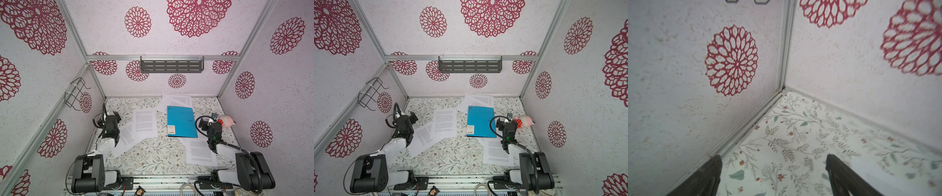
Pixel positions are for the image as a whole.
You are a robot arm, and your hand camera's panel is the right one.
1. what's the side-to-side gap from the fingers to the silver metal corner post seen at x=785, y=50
Right 0.046 m.
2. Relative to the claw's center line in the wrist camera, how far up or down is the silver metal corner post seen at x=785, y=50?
Up 0.044 m.
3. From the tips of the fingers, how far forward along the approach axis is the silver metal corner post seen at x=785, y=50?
0.429 m.
